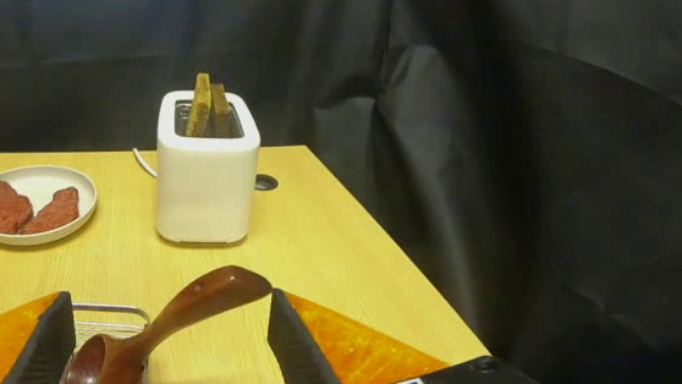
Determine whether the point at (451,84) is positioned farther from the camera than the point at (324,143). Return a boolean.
false
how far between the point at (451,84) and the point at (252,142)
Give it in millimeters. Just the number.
605
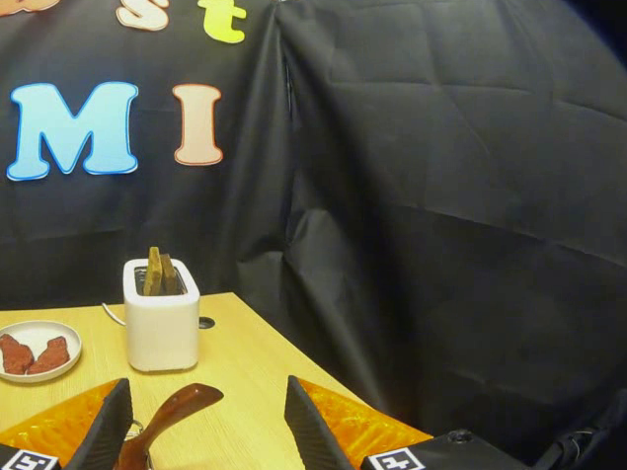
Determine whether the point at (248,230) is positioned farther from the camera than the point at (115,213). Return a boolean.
true
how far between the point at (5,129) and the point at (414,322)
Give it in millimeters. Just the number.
1213
